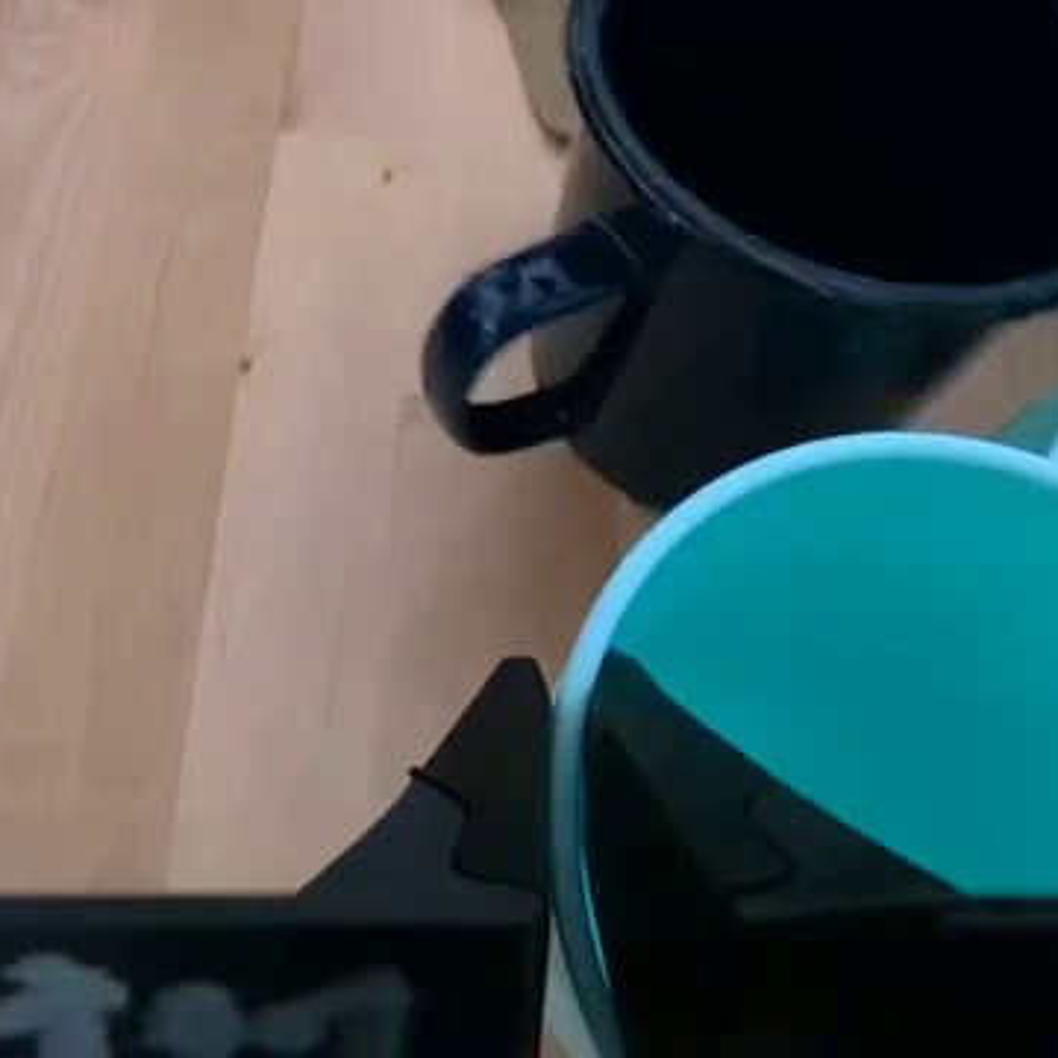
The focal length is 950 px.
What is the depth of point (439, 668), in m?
0.244
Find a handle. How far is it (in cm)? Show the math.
Location: (601, 260)
Opposite edges: (431, 399), (644, 292)
Apparent span = √((644 − 431)² + (399 − 292)²) = 238 px
Real span ≈ 4.1 cm
Distance = focal length × real span / apparent span = 950 × 4.1 / 238 = 16.4 cm
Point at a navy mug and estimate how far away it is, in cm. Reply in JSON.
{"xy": [868, 174], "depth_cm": 21.1}
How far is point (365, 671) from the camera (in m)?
0.242
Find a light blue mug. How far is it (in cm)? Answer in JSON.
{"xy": [921, 612], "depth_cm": 12.4}
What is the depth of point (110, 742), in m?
0.230
